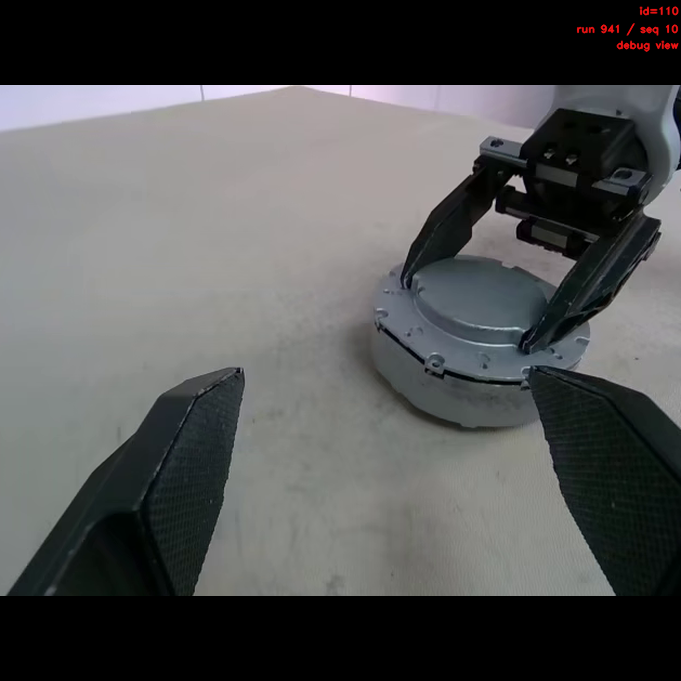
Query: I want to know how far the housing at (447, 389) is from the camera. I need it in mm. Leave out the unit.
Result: 158
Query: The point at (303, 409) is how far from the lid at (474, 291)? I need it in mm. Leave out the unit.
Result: 87
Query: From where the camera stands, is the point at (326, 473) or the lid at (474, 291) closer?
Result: point at (326, 473)
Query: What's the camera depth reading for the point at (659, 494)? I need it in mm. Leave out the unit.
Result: 62
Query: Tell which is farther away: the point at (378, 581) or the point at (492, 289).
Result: point at (492, 289)
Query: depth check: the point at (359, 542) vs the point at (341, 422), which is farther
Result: point at (341, 422)
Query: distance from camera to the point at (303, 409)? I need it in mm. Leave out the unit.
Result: 178
